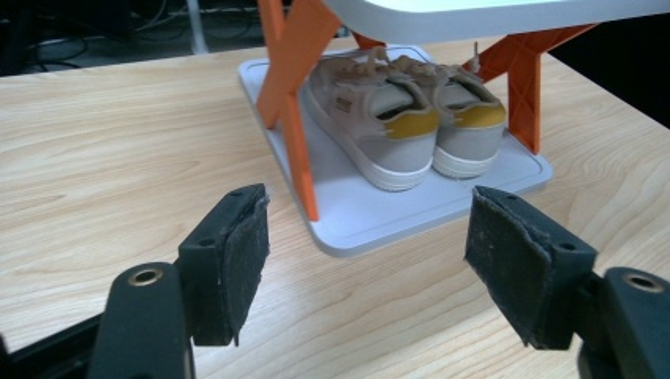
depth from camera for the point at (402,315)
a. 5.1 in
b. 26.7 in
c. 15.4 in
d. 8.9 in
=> d.
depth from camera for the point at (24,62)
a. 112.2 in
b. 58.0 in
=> b.
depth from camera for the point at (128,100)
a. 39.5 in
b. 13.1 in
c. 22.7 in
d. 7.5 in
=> b.
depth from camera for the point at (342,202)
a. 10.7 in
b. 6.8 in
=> a.
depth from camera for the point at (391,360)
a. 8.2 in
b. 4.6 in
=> a.
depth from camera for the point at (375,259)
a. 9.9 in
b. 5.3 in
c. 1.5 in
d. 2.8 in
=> a.
